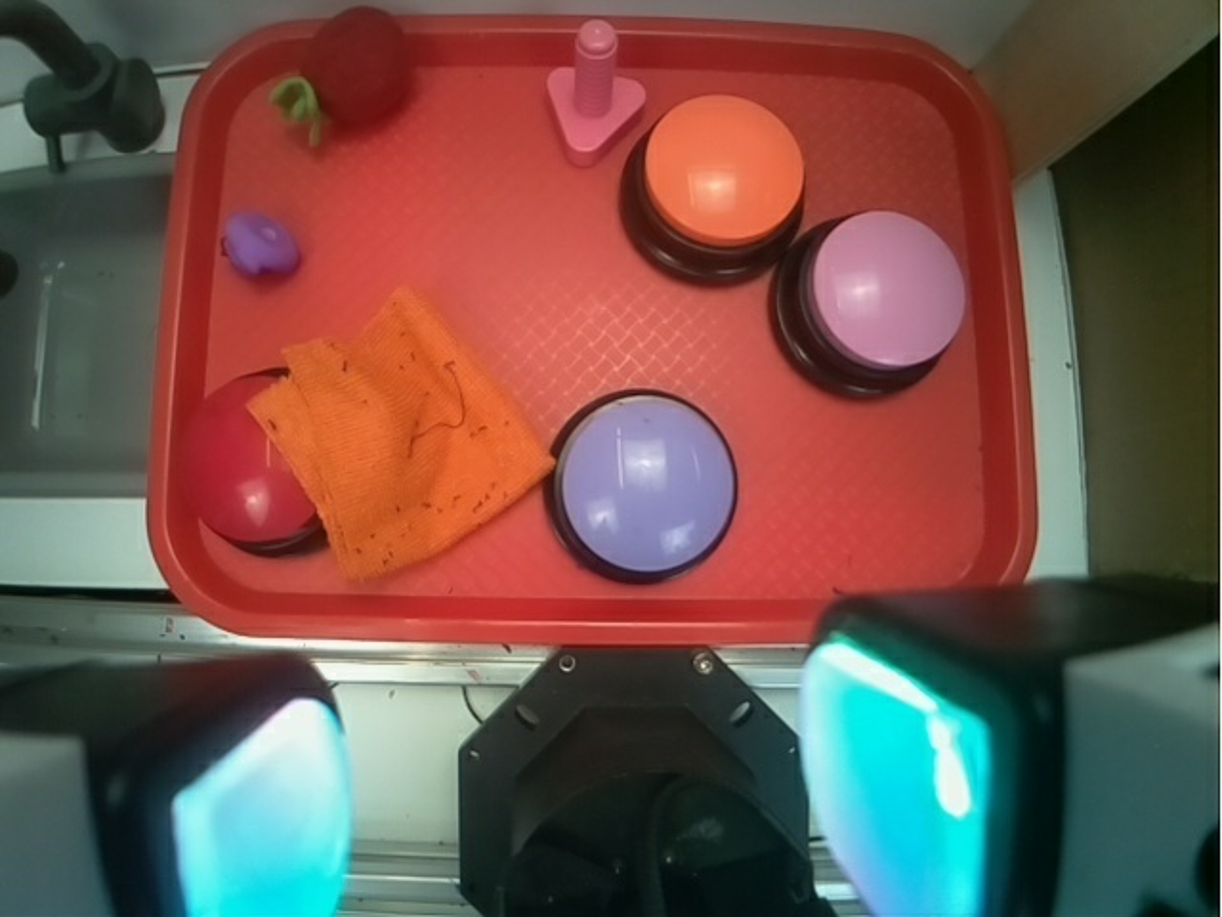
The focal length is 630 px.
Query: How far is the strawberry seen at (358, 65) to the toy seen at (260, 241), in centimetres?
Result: 9.2 cm
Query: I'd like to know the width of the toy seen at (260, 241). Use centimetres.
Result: 3.2 cm
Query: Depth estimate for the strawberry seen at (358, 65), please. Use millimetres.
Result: 276 mm
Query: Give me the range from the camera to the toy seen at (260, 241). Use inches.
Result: 11.0 in
